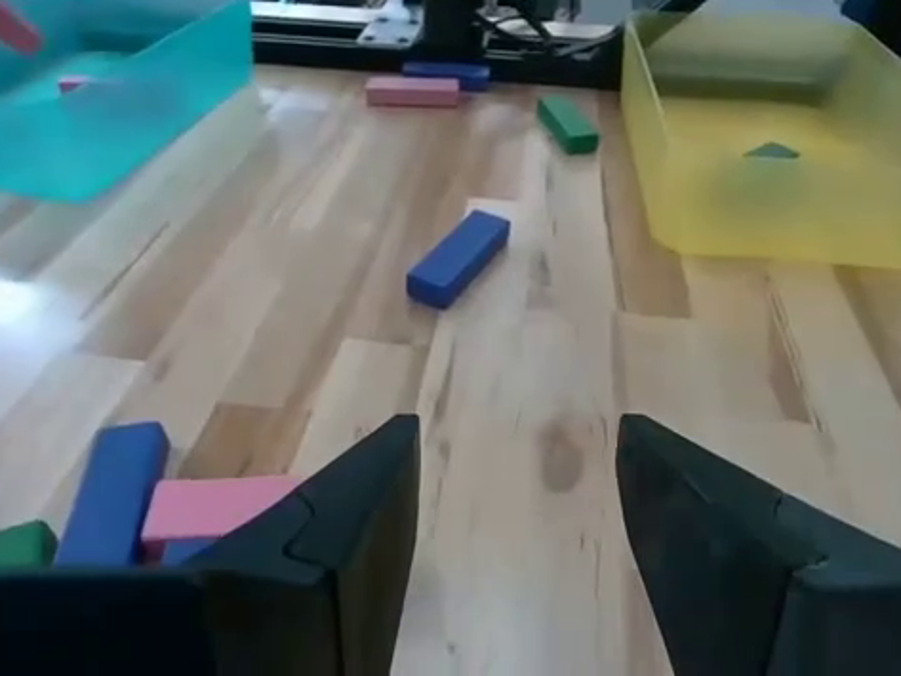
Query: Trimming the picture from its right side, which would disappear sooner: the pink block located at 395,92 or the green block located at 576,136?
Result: The green block
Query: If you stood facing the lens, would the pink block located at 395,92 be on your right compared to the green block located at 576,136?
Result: Yes
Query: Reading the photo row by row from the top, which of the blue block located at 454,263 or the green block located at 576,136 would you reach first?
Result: The green block
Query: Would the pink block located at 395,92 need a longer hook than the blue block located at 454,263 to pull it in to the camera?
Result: Yes
